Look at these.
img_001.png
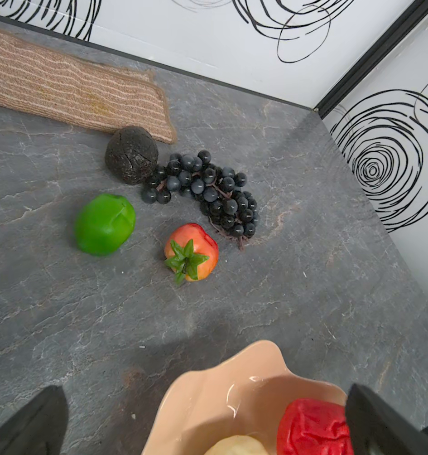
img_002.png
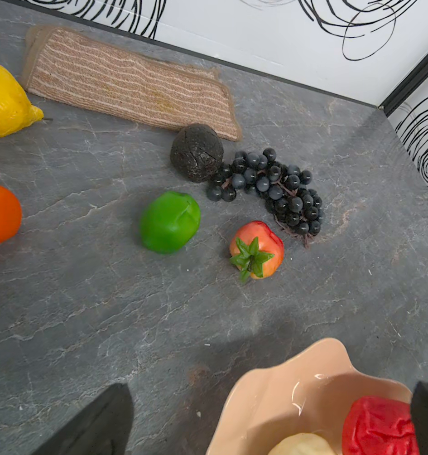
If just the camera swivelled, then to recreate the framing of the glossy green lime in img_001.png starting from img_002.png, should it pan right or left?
right

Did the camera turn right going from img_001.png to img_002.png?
no

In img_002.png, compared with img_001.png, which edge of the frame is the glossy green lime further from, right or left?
left

